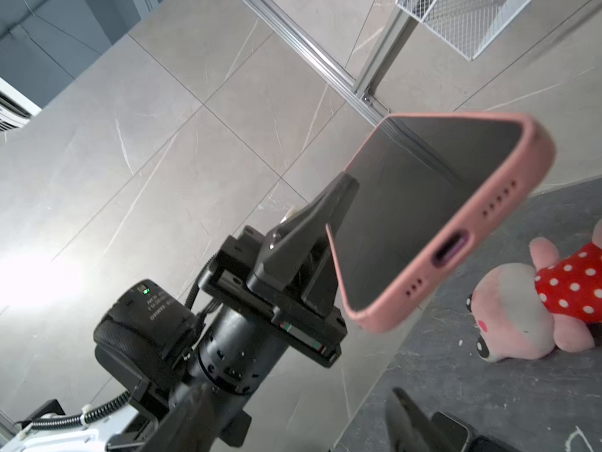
Suppose the left side of the image were blacked out. Would the pink plush toy be hidden?
no
From the camera's perspective, should a hand pushing the pink plush toy sideways away from the gripper start on its right or left side?
left
To drag the salmon-pink phone case located at 521,172 away from the centre of the photo, which way should it be pulled, left or right?
right
